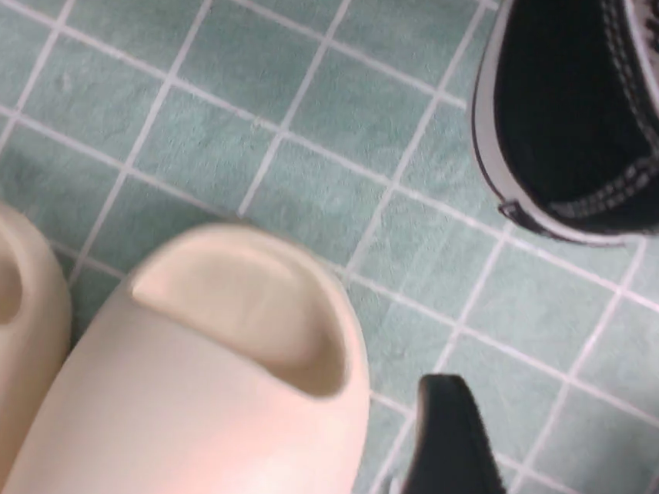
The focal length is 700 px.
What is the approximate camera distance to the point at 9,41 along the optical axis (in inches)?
10.68

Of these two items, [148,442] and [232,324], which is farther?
[232,324]

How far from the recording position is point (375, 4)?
0.901 feet

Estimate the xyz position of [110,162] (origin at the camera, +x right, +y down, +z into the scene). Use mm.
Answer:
(-86, -33, 272)

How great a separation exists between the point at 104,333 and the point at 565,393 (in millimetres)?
176

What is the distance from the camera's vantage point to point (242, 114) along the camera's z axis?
0.273 metres

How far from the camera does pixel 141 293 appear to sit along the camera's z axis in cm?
24.4

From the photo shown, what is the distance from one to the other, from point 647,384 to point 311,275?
0.139 m

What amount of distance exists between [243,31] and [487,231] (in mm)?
123

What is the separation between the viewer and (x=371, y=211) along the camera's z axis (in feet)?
0.901

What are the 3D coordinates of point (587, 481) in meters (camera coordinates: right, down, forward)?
(0.101, 0.092, 0.279)

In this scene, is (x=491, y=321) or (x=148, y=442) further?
(x=491, y=321)

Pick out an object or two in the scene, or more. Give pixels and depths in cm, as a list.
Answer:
- cream foam slides (173, 438): 21.3 cm

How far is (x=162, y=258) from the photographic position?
9.78 inches

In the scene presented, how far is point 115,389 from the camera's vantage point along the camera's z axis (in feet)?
0.707

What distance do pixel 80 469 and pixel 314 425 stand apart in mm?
76

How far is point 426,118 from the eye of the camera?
10.85 inches
